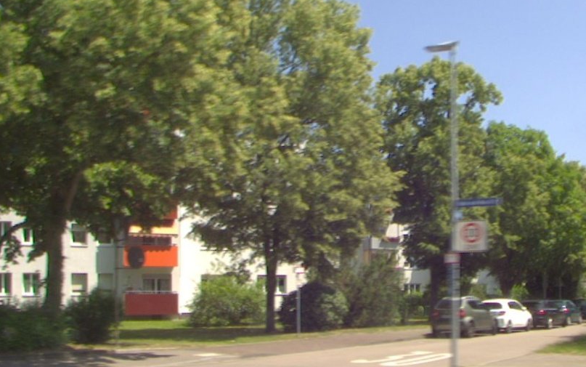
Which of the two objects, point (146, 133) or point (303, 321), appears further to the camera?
point (303, 321)

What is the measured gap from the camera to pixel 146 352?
738 inches

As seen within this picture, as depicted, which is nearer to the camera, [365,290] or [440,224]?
[365,290]

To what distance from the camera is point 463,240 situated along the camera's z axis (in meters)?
14.0

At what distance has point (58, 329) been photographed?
717 inches

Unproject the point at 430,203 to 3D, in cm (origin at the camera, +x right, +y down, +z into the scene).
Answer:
(759, 106, 3883)

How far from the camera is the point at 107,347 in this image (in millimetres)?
18493

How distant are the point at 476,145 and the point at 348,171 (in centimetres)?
1219

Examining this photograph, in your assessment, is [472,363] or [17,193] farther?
[17,193]

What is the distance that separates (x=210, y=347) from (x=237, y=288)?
1540 cm

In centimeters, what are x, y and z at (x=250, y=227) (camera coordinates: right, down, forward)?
(-180, 186, 3127)

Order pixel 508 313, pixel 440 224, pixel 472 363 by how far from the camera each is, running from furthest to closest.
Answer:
1. pixel 440 224
2. pixel 508 313
3. pixel 472 363

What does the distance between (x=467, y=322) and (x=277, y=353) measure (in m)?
10.0

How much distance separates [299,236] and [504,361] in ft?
36.3

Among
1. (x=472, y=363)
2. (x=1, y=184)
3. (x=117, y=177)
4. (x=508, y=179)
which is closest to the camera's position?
(x=472, y=363)

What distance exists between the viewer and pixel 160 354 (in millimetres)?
18499

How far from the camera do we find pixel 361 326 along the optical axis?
32158 mm

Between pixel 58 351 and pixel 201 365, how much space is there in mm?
3746

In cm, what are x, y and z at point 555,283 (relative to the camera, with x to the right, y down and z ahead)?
(2212, 799, 5830)

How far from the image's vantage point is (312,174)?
84.8 feet

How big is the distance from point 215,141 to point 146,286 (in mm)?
27297

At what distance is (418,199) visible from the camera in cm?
3820

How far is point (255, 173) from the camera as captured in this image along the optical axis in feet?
84.0
